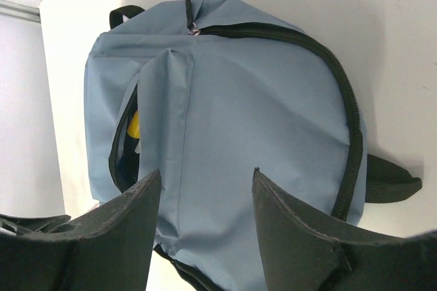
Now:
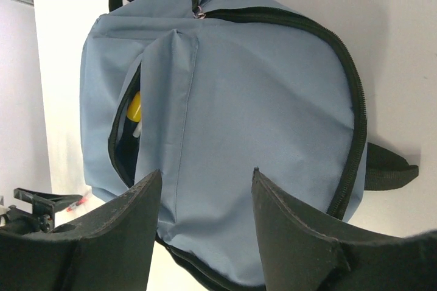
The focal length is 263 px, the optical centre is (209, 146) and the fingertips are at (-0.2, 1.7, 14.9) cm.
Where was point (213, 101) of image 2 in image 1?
[210, 118]
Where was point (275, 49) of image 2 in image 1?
[268, 64]
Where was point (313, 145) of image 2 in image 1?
[308, 161]
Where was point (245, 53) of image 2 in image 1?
[239, 70]
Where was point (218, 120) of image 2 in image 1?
[216, 136]
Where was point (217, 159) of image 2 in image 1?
[217, 175]
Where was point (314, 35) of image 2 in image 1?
[307, 49]
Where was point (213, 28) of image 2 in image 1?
[208, 45]
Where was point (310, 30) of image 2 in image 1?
[302, 44]
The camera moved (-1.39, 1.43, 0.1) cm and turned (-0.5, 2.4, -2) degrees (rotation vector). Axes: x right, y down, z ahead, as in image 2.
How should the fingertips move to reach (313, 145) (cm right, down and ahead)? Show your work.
Match in image 1: (308, 161)
Lens distortion: small
Without the rotation = (308, 161) rotated by (0.5, -2.4, 2) degrees = (295, 162)
Disparity in x = 295 − 313 = -18 px
Pixels from centre = 295 − 209 = 86 px
Depth = (focal length × move right − pixels from centre × move ahead) / disparity = (263 × (-1.39) − 86 × 0.1) / (-18) = (-365.57 − 8.6) / (-18) = -374.17 / (-18) = 20.8 cm
Right of the camera = (x − centre x) × depth / focal length = (313 − 209) × 20.8 / 263 = 8.2 cm
Down from the camera = (y − centre y) × depth / focal length = (145 − 146) × 20.8 / 263 = -0.1 cm
Offset = (right, down, depth) − fingertips = (8.2, -0.1, 20.8) − (-0.2, 1.7, 14.9) = (8.4, -1.8, 5.9) cm
Is that point where the fingertips would close? no
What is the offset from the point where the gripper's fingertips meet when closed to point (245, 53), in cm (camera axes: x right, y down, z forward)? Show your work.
Match in image 1: (239, 70)
Lens distortion: small
Without the rotation = (239, 70) rotated by (0.5, -2.4, 2) degrees = (231, 69)
Disparity in y = 69 − 53 = 16 px
Pixels from centre = 69 − 146 = -77 px
Depth = (focal length × move down − pixels from centre × move ahead) / disparity = (263 × 1.43 − (-77) × 0.1) / 16 = (376.09 − (-7.7)) / 16 = 383.79 / 16 = 24.0 cm
Right of the camera = (x − centre x) × depth / focal length = (245 − 209) × 24.0 / 263 = 3.3 cm
Down from the camera = (y − centre y) × depth / focal length = (53 − 146) × 24.0 / 263 = -8.5 cm
Offset = (right, down, depth) − fingertips = (3.3, -8.5, 24.0) − (-0.2, 1.7, 14.9) = (3.5, -10.2, 9.1) cm
Is that point where the fingertips would close? no
